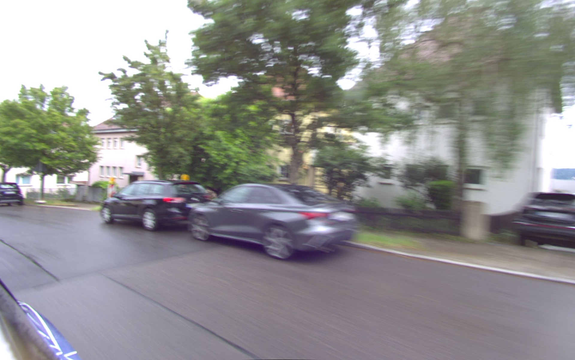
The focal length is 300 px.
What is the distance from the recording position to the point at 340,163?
13740 millimetres

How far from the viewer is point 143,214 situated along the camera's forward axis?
8.94m

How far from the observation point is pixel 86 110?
75.6ft

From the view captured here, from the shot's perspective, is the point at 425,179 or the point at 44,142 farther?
the point at 44,142

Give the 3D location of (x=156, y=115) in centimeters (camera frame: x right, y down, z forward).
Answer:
(-593, -291, 1401)

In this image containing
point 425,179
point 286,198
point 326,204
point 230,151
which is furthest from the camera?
point 230,151

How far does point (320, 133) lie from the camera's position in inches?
476

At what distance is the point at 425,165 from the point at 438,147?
1058mm

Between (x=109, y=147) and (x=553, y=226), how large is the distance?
35701 millimetres

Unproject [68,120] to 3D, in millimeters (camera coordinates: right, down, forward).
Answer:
(-16130, -4306, 22482)

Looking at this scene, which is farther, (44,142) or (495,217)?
(44,142)

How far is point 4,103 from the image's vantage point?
842 inches

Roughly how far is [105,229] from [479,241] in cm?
1190

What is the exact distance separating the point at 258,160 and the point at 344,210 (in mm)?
12842

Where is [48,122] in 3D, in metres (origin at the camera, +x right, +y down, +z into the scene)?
(-15.91, -3.71, 20.24)

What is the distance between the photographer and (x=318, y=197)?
220 inches

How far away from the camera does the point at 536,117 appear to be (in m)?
7.37

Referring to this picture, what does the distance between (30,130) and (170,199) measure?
1785cm

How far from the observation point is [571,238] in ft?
24.8

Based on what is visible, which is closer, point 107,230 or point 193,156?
point 107,230

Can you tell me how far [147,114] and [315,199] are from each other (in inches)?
432

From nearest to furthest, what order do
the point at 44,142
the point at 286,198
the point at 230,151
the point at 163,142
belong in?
1. the point at 286,198
2. the point at 163,142
3. the point at 230,151
4. the point at 44,142

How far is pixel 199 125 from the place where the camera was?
1468 centimetres
